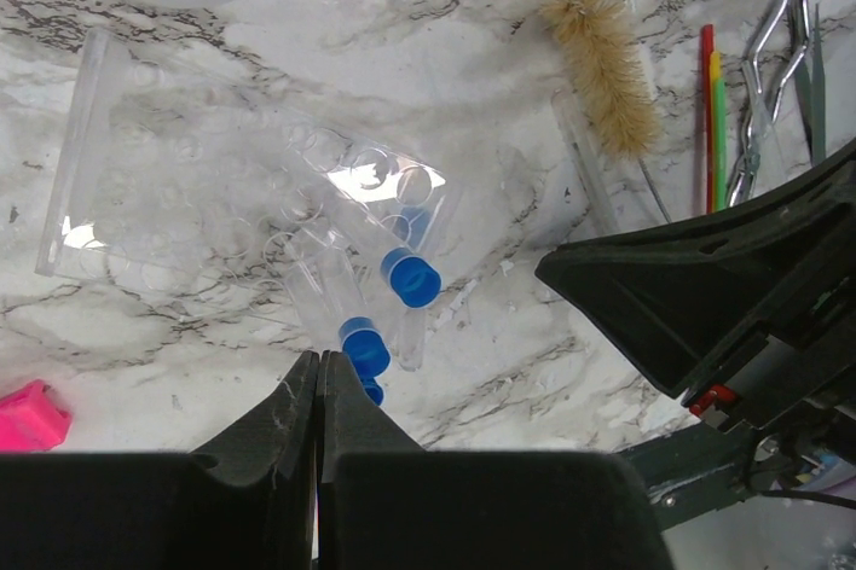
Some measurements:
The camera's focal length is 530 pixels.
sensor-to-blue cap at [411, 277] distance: 15 cm
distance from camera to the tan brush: 22 cm
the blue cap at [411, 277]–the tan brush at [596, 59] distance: 15 cm
